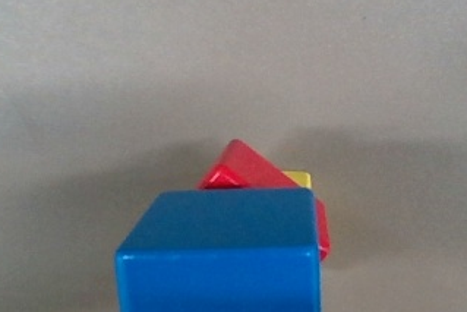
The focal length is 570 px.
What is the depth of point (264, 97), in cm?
28.6
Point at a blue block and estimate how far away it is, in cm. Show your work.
Position in the image: (217, 267)
Edges: (121, 311), (319, 305)
Span in pixels = sqrt((319 - 121)^2 + (311 - 305)^2) = 198 px
Actual span: about 5.0 cm
Depth = focal length * actual span / span in pixels = 570 * 5.0 / 198 = 14.4 cm
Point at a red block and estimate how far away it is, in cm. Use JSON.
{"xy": [239, 167], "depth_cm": 20.5}
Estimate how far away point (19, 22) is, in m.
0.29
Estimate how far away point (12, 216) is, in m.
0.31
